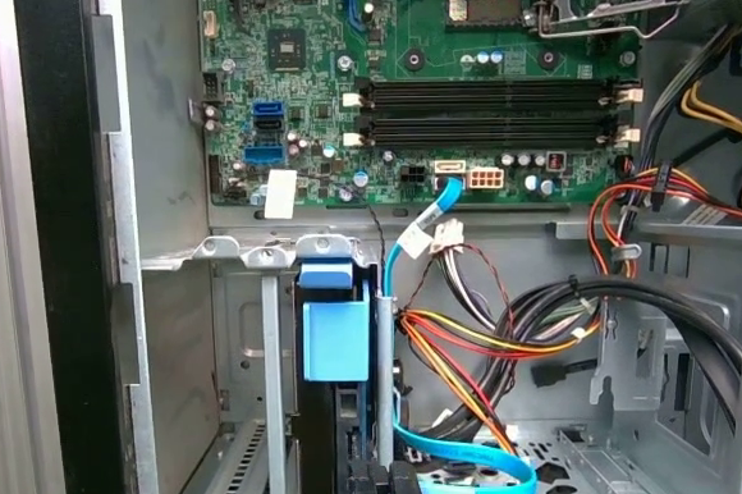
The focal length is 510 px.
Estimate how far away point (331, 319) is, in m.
0.163
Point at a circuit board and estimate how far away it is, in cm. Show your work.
Pixel: (291, 41)
Edges: (207, 90), (613, 90)
Apparent size = 613 - 207 = 406 px
Real size ~ 22.5 cm
Distance from the camera = focal length * real size / apparent size = 510 * 22.5 / 406 = 28.3 cm
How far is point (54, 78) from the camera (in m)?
0.137
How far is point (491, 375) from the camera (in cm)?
25.7
